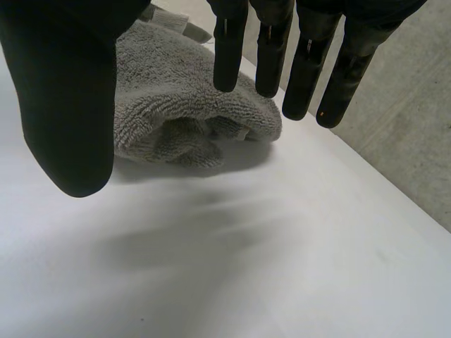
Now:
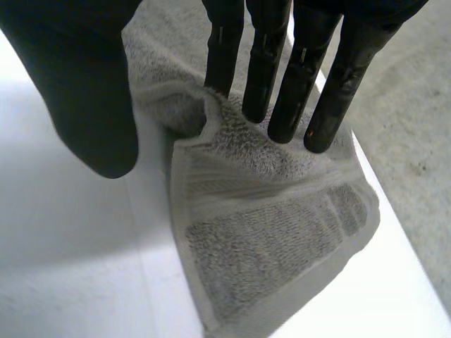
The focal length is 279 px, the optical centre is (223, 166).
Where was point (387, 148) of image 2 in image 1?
[426, 185]
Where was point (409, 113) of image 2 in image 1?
[433, 149]
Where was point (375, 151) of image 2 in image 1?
[417, 191]
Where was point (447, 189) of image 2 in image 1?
out of view
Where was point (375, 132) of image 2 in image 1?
[409, 174]
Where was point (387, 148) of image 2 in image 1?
[427, 185]
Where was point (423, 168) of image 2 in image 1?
out of view
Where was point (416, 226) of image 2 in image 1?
out of view
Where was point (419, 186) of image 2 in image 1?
out of view
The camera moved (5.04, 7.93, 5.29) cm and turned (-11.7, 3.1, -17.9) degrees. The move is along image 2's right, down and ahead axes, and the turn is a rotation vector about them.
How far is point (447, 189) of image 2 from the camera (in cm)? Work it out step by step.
Same point in image 1: out of view, so can't triangulate
Depth ~ 47.2 cm
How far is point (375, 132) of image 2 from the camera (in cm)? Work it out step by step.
Same point in image 1: (409, 174)
Lens distortion: small
Without the rotation = (409, 174) rotated by (11.7, -3.1, 17.9) degrees = (385, 171)
Parallax in y = 171 - 132 = 39 px
Pixels from centre = 171 - 166 = 5 px
Depth = (focal length * move down - pixels from centre * move ahead) / parallax = (279 * 7.93 - 5 * 5.29) / 39 = (2212.47 - 26.45) / 39 = 2186.02 / 39 = 56.1 cm
